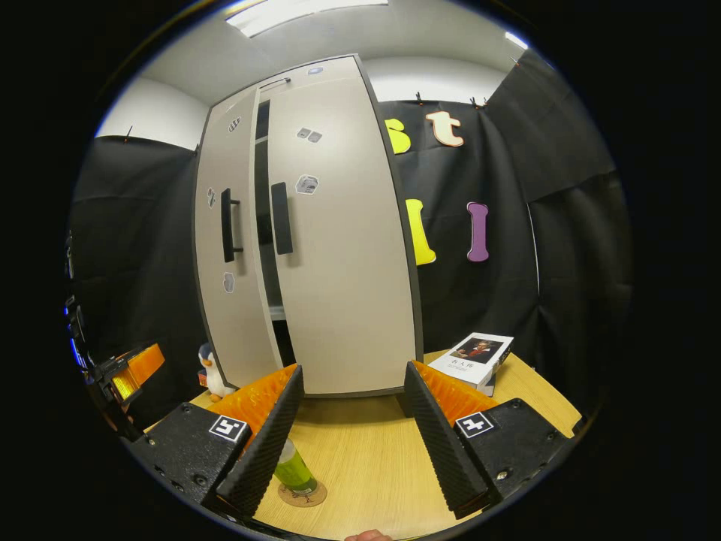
Q1. nearer the camera? the desk @ column 361, row 450 or the spot at pixel column 412, row 176
A: the spot at pixel column 412, row 176
B: the desk @ column 361, row 450
A1. B

Q2. How much distance separates the camera from the spot at pixel column 351, row 291?
A: 0.13 meters
B: 0.71 meters
C: 0.23 meters
D: 0.41 meters
A2. D

Q3. camera to the spot at pixel column 518, row 210 distance pls
A: 0.98 meters
B: 1.45 meters
A3. A

Q4. How distant is the desk @ column 361, row 450 from the spot at pixel column 324, row 119?
A: 1.62 meters
B: 0.80 meters
A4. B

Q5. The spot at pixel column 324, row 119: more than 0.67 meters from the lens or not?
A: Yes
B: No
A5. B

Q6. Straight-line distance, the spot at pixel column 351, row 291 to the spot at pixel column 518, row 210?
A: 1.08 meters
B: 0.52 meters
A6. A

Q7. The spot at pixel column 169, row 146 or the spot at pixel column 406, row 226, farther from camera?
A: the spot at pixel column 406, row 226
B: the spot at pixel column 169, row 146
A7. B

